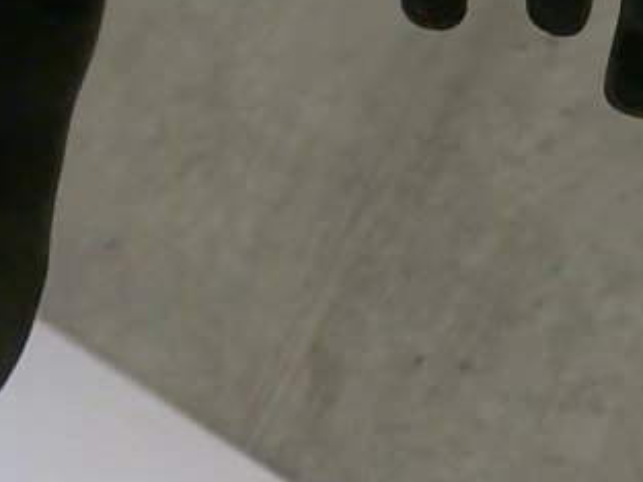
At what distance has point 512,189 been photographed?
631mm

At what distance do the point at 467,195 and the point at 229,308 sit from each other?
9.21 inches

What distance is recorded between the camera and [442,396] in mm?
647

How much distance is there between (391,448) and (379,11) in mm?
361

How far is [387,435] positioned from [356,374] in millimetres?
58

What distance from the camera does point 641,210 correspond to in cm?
59.2

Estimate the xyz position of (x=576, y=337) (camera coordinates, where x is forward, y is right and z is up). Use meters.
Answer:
(0.608, 0.197, -0.075)

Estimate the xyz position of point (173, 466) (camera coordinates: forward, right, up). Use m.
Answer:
(0.632, -0.114, -0.177)

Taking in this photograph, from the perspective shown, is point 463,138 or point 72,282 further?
point 72,282

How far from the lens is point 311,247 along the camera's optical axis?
69.7 cm

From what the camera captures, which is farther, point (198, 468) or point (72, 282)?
point (72, 282)

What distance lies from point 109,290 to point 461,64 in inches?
14.98

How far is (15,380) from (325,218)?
0.279 meters

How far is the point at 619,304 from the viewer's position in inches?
23.47

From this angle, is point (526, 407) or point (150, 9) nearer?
point (526, 407)

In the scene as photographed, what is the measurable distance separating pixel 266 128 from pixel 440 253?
190 millimetres

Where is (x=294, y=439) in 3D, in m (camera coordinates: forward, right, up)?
(0.698, -0.023, -0.173)

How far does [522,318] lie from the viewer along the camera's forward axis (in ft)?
2.049

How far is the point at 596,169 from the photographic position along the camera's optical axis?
23.88 inches

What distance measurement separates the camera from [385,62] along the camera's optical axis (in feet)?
2.220

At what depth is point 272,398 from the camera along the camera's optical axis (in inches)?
27.84
